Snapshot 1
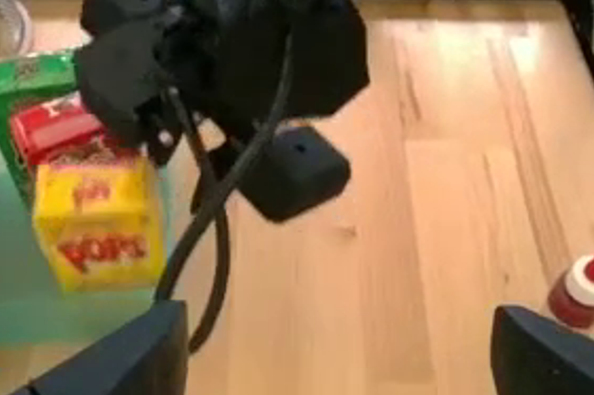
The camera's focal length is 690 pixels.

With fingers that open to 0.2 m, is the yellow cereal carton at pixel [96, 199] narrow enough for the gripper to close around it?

yes

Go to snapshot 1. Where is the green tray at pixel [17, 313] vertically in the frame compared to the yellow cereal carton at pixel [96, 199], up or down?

down

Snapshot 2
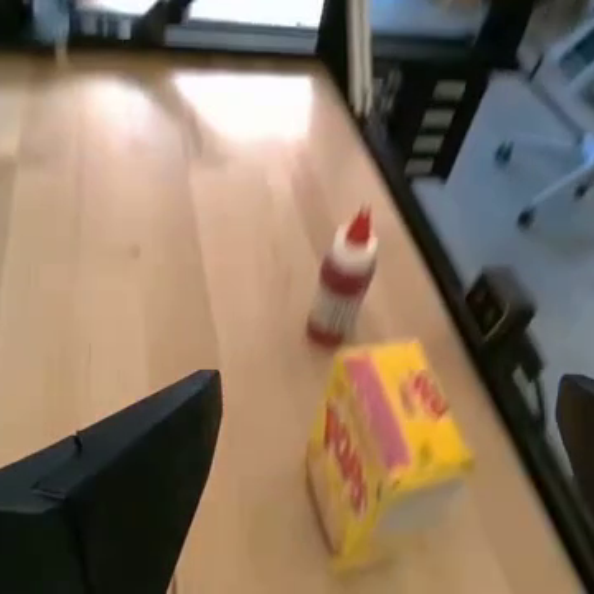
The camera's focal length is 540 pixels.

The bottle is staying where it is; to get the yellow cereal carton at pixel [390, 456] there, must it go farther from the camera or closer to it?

farther

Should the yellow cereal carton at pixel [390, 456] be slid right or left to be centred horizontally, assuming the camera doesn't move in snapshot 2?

left

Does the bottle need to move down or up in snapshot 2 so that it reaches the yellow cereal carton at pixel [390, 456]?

down

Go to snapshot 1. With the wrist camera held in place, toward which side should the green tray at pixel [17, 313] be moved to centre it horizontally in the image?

right

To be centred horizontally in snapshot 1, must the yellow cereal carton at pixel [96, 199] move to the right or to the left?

right

